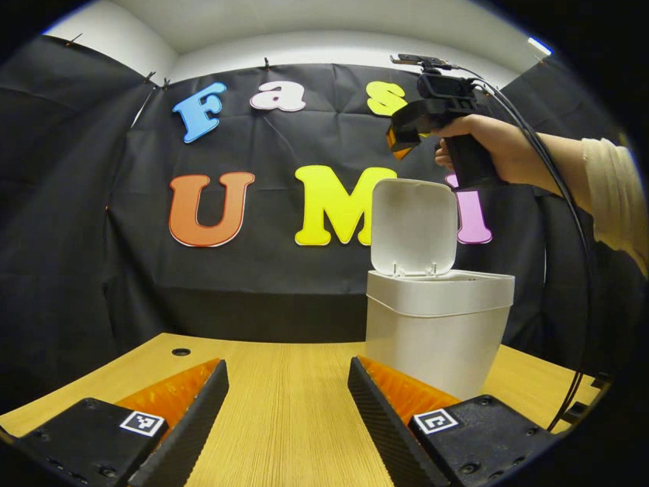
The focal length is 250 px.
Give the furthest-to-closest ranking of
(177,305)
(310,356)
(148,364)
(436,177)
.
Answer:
(436,177)
(177,305)
(310,356)
(148,364)

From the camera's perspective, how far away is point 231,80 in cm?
79.3

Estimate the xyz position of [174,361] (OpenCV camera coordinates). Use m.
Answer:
(-0.336, 0.304, 0.426)

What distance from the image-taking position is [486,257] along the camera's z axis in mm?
768

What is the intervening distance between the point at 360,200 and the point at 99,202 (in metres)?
0.887

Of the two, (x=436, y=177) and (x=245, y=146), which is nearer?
(x=245, y=146)

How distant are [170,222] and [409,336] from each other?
75.2 centimetres

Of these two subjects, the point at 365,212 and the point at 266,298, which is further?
the point at 365,212

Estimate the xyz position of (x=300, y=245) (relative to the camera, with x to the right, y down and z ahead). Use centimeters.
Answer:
(-7.1, 0.6, 73.0)

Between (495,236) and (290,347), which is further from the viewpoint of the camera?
(495,236)

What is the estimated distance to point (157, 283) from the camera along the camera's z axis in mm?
638

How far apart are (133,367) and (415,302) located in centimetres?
56.1

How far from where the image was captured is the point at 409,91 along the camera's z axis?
90.0 cm

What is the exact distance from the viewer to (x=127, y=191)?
0.644 m

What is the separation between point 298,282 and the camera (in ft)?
2.300

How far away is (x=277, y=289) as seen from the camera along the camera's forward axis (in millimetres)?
687

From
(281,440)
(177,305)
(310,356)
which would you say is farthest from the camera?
(177,305)

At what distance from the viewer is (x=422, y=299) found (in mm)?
251

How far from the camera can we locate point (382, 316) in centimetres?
33.1

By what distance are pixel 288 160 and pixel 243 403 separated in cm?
76.8

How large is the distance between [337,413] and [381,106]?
3.678ft

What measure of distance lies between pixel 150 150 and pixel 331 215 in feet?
2.349

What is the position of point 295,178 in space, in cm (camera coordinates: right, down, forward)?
(-8.9, -23.7, 76.5)
